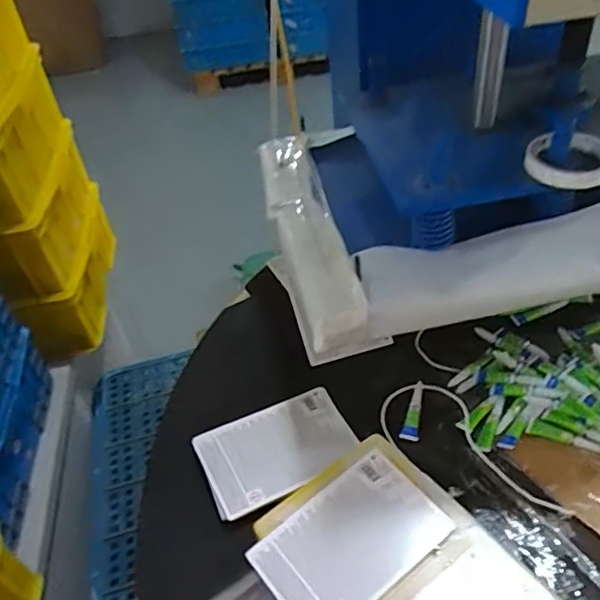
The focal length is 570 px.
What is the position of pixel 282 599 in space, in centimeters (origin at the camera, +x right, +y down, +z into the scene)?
(-1.6, 27.3, 49.8)

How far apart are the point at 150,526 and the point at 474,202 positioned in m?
0.489

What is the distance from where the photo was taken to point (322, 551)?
51.8 centimetres

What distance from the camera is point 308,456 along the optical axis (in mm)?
626

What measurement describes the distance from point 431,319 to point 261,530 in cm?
27.9

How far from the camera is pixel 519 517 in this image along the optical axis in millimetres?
555

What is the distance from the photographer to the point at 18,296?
992mm

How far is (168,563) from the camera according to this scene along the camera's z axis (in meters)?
0.581

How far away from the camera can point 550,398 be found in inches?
24.83

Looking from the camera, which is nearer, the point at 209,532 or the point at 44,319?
the point at 209,532

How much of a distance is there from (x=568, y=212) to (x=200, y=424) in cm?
49.9

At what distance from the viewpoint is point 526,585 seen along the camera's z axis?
467mm

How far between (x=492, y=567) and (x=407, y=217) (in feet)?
1.152

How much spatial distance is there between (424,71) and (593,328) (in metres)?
0.411

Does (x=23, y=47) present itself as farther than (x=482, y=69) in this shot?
Yes

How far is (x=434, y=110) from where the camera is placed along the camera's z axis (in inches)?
28.27

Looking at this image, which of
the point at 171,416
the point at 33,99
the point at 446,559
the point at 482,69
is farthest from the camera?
the point at 33,99

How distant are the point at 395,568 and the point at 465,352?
0.332 meters

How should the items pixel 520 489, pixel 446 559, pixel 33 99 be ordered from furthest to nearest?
pixel 33 99 → pixel 520 489 → pixel 446 559

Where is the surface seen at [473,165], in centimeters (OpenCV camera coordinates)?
(18.9, -14.5, 61.6)

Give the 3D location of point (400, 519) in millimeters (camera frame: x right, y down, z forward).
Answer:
(97, 212, 526)

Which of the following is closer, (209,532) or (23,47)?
(209,532)

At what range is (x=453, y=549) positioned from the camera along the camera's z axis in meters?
0.498
